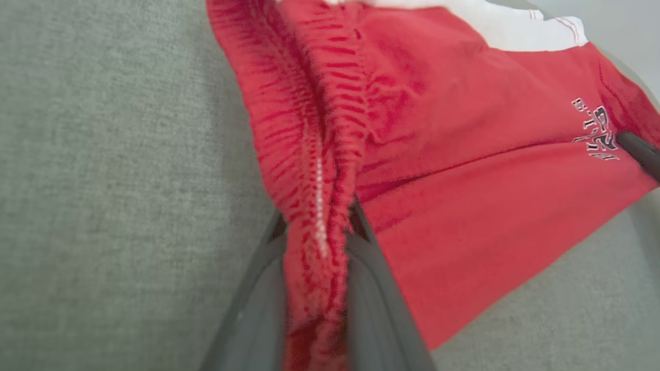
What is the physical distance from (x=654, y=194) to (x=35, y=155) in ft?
1.180

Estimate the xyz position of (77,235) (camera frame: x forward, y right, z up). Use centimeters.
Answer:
(7.7, -5.9, -1.2)

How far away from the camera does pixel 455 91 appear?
5.06 inches

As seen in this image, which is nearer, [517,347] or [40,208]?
[40,208]

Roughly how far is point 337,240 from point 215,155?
0.046 metres

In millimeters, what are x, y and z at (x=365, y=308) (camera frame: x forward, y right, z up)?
(66, 6, -23)

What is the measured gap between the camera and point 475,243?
132mm

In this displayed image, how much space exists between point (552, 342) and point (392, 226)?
0.306 ft

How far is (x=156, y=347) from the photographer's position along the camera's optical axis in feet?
0.260

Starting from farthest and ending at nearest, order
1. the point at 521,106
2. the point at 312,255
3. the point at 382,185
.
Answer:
the point at 521,106 > the point at 382,185 > the point at 312,255

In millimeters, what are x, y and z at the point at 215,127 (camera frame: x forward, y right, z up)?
(100, -34, 17)

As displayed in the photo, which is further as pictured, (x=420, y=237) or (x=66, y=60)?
(x=420, y=237)

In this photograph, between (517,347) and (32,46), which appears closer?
(32,46)

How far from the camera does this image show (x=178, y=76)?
9.9 centimetres

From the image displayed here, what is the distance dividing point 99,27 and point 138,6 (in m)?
0.015

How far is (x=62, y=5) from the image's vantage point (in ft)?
0.291

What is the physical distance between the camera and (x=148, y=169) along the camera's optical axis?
0.088 meters

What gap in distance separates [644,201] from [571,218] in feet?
0.419

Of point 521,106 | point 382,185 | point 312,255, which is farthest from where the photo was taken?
point 521,106

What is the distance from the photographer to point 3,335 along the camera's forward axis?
0.218 ft

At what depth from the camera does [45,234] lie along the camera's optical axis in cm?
7.4

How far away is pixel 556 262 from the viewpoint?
0.537 feet

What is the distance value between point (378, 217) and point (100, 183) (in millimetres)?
80
